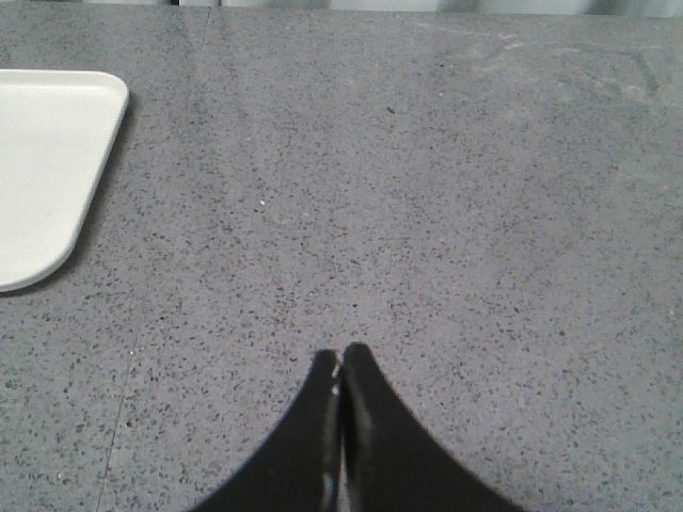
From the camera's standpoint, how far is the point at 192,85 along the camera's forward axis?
0.45 meters

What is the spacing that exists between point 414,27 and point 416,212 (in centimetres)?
27.9

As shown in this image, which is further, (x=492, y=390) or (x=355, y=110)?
(x=355, y=110)

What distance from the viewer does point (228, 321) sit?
29.2 cm

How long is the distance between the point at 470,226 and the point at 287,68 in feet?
0.78

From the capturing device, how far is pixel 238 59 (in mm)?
485

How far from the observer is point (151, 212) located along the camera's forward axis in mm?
345

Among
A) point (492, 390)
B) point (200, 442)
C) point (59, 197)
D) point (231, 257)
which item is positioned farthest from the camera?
point (59, 197)

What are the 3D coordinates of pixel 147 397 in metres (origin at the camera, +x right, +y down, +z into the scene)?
(-0.093, 0.075, 0.259)

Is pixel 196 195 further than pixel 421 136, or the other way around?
pixel 421 136

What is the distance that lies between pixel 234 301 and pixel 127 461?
0.317 ft

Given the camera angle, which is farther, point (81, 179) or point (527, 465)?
point (81, 179)

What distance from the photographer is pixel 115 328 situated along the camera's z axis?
0.28m

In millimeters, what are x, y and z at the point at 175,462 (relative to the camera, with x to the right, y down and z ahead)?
(-73, 99, 239)

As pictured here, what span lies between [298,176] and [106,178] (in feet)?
0.43

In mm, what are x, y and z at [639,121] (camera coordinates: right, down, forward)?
(256, -104, 450)

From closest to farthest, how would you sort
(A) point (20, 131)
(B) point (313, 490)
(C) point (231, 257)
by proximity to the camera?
(B) point (313, 490), (C) point (231, 257), (A) point (20, 131)

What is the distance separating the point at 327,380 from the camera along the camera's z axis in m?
0.10

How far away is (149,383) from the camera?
0.26 m

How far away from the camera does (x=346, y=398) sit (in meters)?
0.09

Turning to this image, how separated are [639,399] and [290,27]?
1.462 feet

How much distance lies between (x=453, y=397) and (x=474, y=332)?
0.04m

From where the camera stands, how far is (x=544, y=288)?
32.0 centimetres
